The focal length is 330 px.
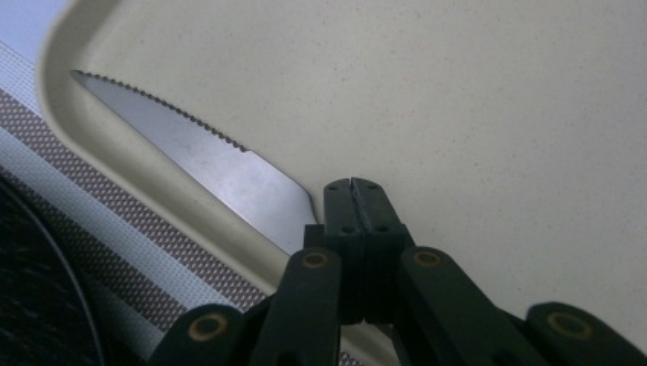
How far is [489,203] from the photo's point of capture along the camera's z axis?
11.9 centimetres

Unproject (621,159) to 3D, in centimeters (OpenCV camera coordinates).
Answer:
(10.8, -0.9, 11.8)

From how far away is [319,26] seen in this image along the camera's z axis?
12.7 cm

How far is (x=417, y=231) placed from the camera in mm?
119

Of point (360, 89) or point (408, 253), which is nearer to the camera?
point (408, 253)

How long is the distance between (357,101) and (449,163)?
41 mm

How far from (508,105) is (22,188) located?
0.185 metres

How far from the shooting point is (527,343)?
0.046 metres

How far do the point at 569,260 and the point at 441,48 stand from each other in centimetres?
8.9

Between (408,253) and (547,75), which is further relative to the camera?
(547,75)

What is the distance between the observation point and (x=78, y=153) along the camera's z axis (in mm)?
117

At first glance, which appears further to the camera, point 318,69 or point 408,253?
point 318,69

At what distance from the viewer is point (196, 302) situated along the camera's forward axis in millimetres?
117

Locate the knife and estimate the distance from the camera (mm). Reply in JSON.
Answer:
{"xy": [199, 157], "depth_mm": 121}

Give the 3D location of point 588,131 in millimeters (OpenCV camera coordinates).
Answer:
(96, -19, 120)

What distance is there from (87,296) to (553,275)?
0.151 meters

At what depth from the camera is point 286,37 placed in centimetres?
12.7

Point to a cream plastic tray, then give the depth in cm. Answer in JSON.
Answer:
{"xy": [475, 115], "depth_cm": 12.1}

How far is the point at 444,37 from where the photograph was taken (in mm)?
124
